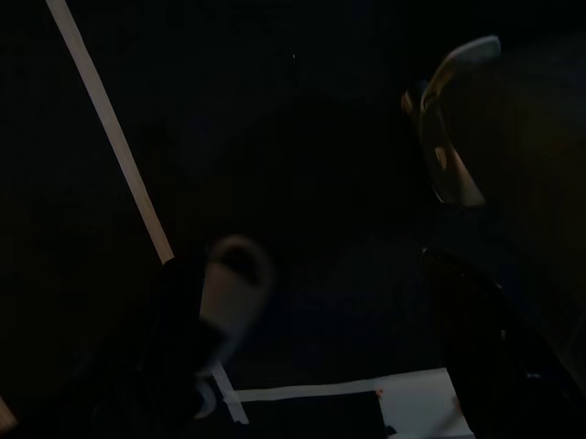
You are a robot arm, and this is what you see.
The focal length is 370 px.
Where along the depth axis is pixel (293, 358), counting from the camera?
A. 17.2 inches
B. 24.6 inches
B

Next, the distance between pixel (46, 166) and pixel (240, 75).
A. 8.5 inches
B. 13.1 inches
B

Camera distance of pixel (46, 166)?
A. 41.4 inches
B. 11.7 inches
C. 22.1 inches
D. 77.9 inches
C

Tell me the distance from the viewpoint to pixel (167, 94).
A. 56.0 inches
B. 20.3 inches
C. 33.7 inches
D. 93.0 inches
B

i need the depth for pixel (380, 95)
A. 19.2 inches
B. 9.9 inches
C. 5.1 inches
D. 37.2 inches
A

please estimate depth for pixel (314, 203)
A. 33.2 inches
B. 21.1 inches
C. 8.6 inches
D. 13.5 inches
B

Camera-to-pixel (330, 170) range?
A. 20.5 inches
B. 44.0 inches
A

